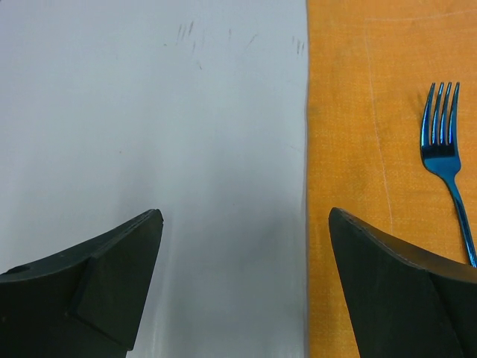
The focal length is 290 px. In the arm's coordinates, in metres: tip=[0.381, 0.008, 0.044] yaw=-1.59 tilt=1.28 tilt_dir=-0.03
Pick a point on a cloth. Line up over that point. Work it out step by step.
Cloth: at (378, 52)
Going straight down, the gripper lands at: (244, 230)
Error right in the picture: about 0.103 m
Error up in the picture: about 0.136 m
Picture right, in the arm's axes = (cos(yaw), sin(yaw)) = (cos(-1.59), sin(-1.59)) = (-0.019, -1.000)
Picture up, in the arm's axes = (-sin(yaw), cos(yaw)) = (1.000, -0.019)
Move = error right * picture right + error up * picture up = 0.103 * (-0.019, -1.000) + 0.136 * (1.000, -0.019) = (0.134, -0.106) m
Goal = tip + move = (0.381, 0.008) + (0.134, -0.106) = (0.515, -0.098) m
Length of the move = sqrt(0.134^2 + (-0.106)^2) = 0.171 m
Lined up before the move (within 0.02 m)? 0.171 >= 0.02, so no
